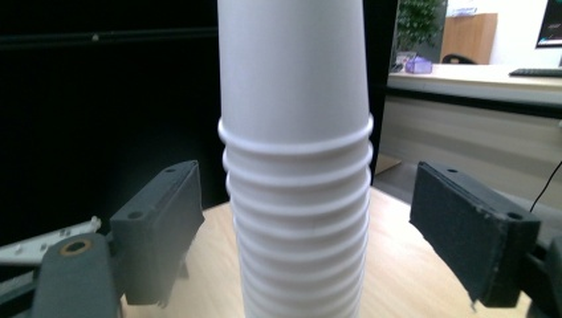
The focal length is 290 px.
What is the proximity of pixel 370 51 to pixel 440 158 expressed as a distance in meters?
0.682

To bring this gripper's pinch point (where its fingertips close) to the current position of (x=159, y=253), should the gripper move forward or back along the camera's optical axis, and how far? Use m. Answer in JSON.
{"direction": "back", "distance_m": 0.043}

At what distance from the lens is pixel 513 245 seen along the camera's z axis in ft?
0.212

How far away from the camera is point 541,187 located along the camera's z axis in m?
1.177

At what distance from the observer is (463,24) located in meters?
3.743

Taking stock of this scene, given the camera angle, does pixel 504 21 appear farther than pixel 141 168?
Yes

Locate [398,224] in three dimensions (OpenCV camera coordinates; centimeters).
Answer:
(21.4, 12.1, 52.3)

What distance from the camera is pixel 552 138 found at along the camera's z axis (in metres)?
1.106

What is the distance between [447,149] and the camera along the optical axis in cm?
146.6

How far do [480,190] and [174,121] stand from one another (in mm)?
1312

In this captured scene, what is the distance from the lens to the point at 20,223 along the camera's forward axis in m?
1.063

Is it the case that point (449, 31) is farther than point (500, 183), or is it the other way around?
point (449, 31)

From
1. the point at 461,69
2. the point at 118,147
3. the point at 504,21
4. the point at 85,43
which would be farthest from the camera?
the point at 504,21

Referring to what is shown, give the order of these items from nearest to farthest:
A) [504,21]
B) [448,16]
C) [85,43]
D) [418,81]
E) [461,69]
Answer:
[85,43]
[418,81]
[461,69]
[504,21]
[448,16]

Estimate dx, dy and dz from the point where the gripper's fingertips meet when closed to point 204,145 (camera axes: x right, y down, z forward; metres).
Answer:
(-0.372, -0.070, 1.268)

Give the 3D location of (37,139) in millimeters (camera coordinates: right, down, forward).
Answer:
(-865, -66, 1017)

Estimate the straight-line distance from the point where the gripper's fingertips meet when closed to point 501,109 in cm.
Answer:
106.7

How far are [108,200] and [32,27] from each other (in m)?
0.676

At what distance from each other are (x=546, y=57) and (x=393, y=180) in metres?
2.832

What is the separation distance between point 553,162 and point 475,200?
1.463 m

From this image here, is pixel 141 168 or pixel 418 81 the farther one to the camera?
pixel 418 81

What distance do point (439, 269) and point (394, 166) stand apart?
6.174 ft

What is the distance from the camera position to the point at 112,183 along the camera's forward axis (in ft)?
3.947

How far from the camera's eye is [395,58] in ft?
6.056

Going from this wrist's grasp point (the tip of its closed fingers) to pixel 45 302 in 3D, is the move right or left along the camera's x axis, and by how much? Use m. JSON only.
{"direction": "left", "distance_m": 0.048}

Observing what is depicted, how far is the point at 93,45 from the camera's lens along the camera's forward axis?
1.034 metres

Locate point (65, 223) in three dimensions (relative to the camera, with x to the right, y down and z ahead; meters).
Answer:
(-0.867, 0.262, 1.151)
